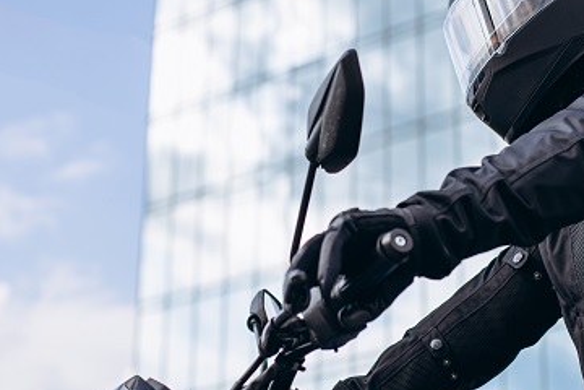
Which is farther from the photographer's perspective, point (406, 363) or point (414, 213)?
point (406, 363)

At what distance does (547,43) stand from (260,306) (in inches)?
36.1

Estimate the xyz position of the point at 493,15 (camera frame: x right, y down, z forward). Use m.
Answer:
(0.47, -0.42, 3.33)

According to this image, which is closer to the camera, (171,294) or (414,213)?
(414,213)

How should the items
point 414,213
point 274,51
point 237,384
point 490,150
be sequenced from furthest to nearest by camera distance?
point 274,51, point 490,150, point 237,384, point 414,213

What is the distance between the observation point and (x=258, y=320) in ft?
9.53

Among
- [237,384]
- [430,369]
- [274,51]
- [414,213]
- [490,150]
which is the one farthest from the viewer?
[274,51]

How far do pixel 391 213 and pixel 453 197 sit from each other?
0.39 feet

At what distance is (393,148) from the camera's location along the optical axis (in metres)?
27.7

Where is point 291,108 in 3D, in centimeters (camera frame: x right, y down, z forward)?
(-2, -182, 2991)

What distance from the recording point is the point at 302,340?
8.16 feet

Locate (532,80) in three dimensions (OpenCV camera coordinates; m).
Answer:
(0.55, -0.26, 3.24)

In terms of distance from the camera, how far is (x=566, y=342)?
23224 mm

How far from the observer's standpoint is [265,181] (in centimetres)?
2953

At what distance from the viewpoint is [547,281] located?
3.47 meters

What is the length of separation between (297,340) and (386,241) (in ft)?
1.06

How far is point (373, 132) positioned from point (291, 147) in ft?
6.60

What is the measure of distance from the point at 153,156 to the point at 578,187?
30.5m

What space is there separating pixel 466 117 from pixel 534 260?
2323 cm

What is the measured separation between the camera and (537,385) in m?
23.8

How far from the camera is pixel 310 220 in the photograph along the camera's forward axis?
1083 inches

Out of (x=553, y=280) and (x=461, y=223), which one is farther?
(x=553, y=280)

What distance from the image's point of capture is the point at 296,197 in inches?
1133
